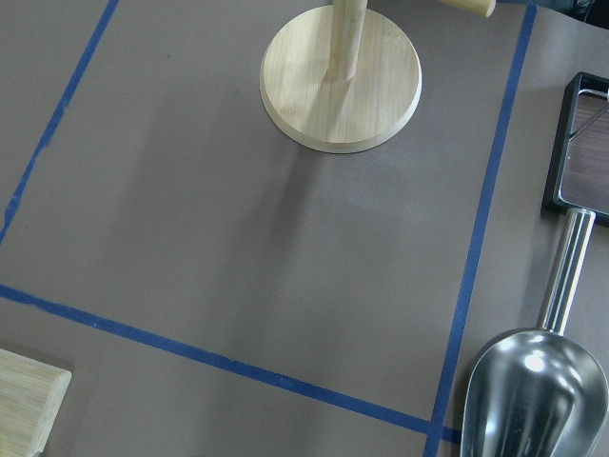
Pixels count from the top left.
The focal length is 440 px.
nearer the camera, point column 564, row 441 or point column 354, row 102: point column 564, row 441
